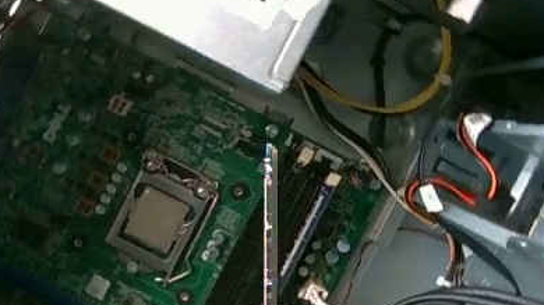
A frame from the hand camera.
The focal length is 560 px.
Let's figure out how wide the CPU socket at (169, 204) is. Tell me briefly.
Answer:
The true width of the CPU socket at (169, 204) is 1.9 inches.
